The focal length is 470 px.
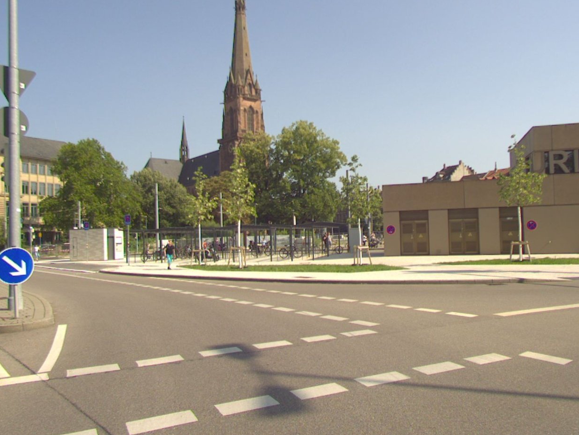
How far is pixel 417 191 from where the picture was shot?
97.7 ft

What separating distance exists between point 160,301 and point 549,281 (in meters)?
11.0

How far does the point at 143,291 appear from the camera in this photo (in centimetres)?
1351

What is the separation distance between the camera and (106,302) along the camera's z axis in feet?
35.2

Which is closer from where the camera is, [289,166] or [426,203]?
[426,203]

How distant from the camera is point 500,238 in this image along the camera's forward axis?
93.5ft

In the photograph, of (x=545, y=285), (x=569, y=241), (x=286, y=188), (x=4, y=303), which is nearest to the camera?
(x=4, y=303)

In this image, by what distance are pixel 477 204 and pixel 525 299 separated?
2059 cm

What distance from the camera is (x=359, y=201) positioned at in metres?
23.5

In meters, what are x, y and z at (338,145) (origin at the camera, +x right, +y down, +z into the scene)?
(8.32, -11.90, 79.59)

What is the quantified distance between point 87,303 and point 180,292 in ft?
9.25

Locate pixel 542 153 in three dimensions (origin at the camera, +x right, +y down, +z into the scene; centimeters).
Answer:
(1511, -372, 2771)

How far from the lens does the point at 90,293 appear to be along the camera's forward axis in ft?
42.8

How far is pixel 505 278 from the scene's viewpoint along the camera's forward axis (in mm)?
13864

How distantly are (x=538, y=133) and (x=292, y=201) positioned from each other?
166ft

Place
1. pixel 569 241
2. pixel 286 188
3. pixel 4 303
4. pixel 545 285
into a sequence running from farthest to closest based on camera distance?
pixel 286 188 > pixel 569 241 > pixel 545 285 > pixel 4 303

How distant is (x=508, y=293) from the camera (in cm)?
1083

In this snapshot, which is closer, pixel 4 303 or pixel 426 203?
pixel 4 303

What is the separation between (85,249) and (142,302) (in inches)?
1188

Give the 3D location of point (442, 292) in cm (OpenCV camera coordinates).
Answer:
(370, 176, 1123)

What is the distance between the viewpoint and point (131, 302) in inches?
424

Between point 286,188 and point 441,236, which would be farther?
point 286,188

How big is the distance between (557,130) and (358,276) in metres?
18.3
